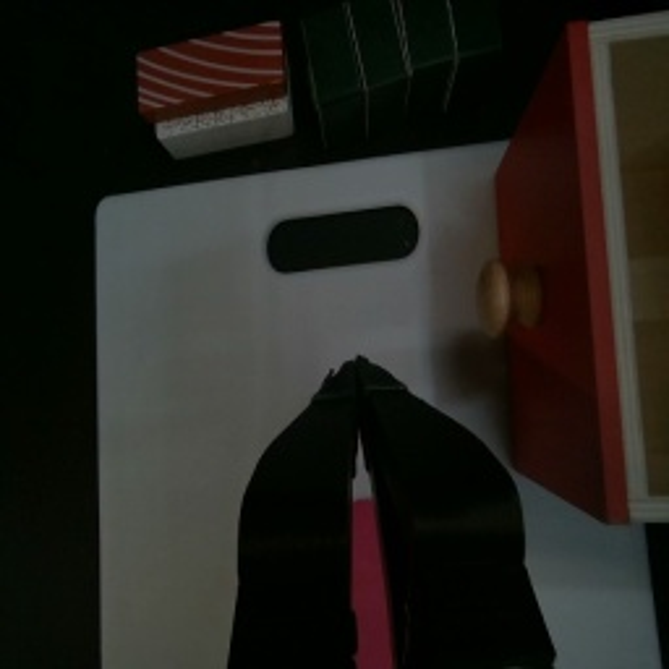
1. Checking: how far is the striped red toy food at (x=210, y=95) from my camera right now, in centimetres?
22.8 centimetres.
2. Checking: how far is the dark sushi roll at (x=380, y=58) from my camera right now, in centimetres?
21.1 centimetres.
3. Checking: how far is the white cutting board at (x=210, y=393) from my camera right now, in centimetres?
24.0 centimetres.
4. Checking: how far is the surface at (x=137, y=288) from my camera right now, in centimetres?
25.2 centimetres.
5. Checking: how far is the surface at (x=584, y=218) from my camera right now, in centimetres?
13.0 centimetres.
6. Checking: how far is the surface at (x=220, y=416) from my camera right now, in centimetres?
23.7 centimetres.
